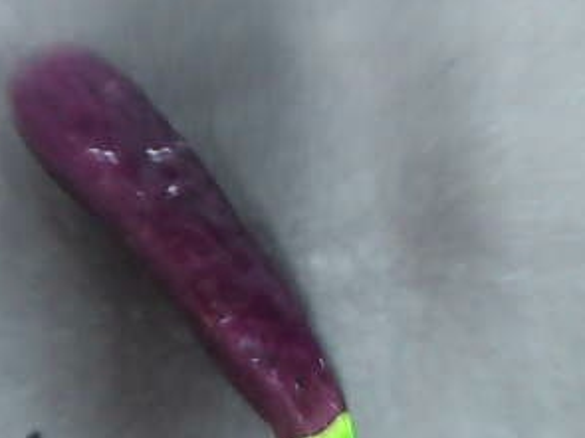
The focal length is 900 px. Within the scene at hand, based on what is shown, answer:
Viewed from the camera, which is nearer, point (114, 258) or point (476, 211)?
point (114, 258)

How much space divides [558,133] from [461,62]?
0.155ft

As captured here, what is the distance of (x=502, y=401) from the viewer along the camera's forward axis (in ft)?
1.03

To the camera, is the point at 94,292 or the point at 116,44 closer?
the point at 94,292

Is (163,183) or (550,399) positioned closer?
(163,183)

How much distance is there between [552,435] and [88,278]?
172 mm

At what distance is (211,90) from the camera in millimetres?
339

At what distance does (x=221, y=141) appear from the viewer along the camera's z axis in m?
0.33

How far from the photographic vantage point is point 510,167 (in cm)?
34.5

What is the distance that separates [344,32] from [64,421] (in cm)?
17.8

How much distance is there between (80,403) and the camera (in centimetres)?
29.5

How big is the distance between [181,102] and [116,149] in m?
0.06

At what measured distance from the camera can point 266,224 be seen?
325 mm

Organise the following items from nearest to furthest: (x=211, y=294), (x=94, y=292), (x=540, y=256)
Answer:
1. (x=211, y=294)
2. (x=94, y=292)
3. (x=540, y=256)

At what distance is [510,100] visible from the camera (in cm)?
35.5

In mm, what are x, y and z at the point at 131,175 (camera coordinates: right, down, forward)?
(-50, -13, 283)

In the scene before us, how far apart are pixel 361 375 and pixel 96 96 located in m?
0.13

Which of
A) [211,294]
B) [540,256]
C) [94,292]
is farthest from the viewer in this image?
[540,256]

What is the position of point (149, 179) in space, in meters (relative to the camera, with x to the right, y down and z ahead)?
(-0.044, -0.012, 0.284)

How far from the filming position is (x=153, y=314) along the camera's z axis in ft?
1.01

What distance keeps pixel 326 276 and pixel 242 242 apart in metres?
0.04

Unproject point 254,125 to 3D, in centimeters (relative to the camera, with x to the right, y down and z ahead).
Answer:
(-1.4, -3.4, 33.7)

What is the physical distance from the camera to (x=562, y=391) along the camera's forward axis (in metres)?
0.32
